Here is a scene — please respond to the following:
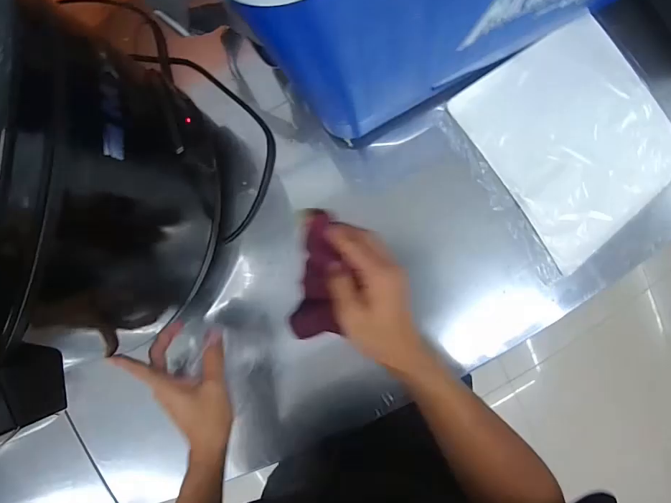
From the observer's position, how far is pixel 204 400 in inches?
15.45

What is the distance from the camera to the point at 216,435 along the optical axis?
390 mm

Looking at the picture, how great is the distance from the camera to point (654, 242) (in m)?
0.459

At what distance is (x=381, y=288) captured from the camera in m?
0.389

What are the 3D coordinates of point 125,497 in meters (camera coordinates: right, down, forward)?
(-0.340, 0.405, 0.583)

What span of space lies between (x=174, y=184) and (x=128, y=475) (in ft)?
1.561

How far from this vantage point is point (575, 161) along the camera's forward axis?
18.35 inches

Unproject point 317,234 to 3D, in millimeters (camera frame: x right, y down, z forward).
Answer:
(-17, -16, 413)

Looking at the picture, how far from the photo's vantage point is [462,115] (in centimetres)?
47.6

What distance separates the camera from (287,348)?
55.5cm

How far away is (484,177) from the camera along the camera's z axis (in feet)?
1.570

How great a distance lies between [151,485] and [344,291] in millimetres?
486

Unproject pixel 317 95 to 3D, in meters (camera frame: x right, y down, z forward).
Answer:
(-0.021, -0.193, 0.520)

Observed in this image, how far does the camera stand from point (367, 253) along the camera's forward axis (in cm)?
40.0
